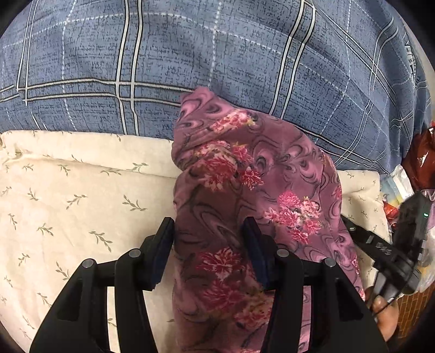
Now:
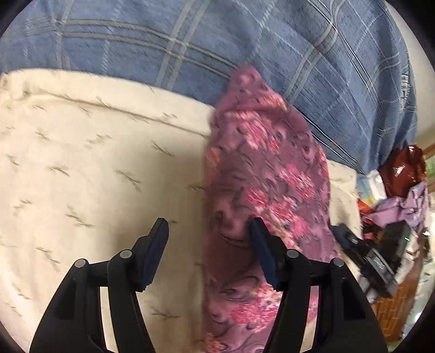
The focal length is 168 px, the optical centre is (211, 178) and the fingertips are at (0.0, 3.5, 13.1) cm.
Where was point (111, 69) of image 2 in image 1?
[78, 124]
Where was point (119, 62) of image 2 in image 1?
[81, 116]
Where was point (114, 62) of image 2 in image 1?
[77, 118]
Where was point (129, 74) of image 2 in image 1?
[95, 126]
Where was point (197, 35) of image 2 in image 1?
[141, 70]
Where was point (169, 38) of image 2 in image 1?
[114, 83]
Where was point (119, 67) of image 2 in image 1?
[83, 122]
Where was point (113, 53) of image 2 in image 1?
[73, 109]
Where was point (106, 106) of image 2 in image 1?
[81, 162]
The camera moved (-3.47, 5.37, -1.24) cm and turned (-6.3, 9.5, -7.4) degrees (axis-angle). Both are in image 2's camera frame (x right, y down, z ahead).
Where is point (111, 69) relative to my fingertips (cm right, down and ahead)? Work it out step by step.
Match in image 1: (78, 124)
Lens distortion: too large to triangulate
Estimated depth: about 18.5 cm
Right of the camera: about -15.6 cm
Down from the camera: about -17.1 cm
From the fingertips = (right, down, depth) - fingertips = (-15.6, -17.1, 18.5) - (0.0, 3.5, 13.1) = (-15.6, -20.6, 5.4) cm
Between the fingers? no
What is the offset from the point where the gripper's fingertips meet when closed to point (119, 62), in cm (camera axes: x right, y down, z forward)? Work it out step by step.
Match in image 1: (81, 116)
Lens distortion: too large to triangulate
Estimated depth: about 17.9 cm
Right of the camera: about -13.9 cm
Down from the camera: about -17.7 cm
From the fingertips = (right, down, depth) - fingertips = (-13.9, -17.7, 17.9) - (0.0, 3.5, 13.1) = (-13.9, -21.2, 4.8) cm
Between the fingers? no
